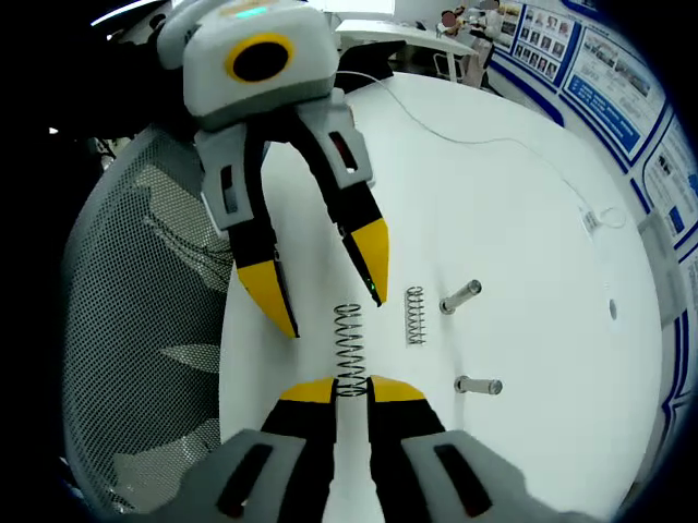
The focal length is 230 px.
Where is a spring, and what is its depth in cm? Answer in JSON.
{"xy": [416, 293], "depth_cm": 21.2}
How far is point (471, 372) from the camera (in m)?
0.183
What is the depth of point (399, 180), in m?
0.273
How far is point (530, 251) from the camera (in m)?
0.237
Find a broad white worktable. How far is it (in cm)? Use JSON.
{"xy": [488, 213], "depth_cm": 25.7}
